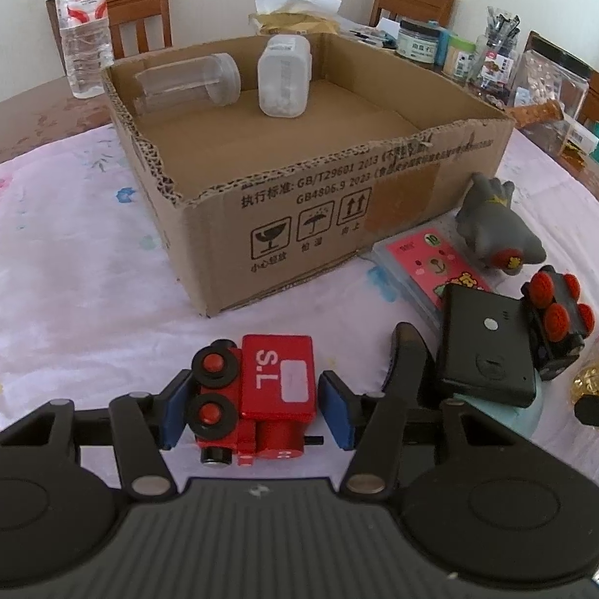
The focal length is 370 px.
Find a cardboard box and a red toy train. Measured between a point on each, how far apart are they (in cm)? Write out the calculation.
Cardboard box: pixel (261, 202), depth ≈ 14.0 cm
Red toy train: pixel (253, 408), depth ≈ 12.5 cm
Offset across the image ≈ 7.6 cm
Depth offset = 14.0 − 12.5 = 1.5 cm
Distance = √(offset across the image² + depth offset²) = √(7.6² + 1.5²) = 7.7 cm
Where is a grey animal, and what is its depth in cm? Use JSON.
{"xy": [497, 235], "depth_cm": 17.8}
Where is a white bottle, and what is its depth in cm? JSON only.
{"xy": [81, 6], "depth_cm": 28.8}
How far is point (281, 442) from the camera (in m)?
0.126
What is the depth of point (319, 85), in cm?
35.6
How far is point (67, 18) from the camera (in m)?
0.293
